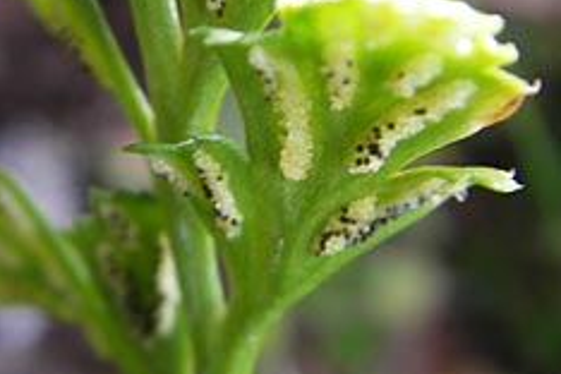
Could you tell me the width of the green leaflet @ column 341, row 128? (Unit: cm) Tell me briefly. Approximately 1.0 cm.
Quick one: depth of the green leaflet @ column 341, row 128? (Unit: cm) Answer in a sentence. I'd estimate 5.2 cm.
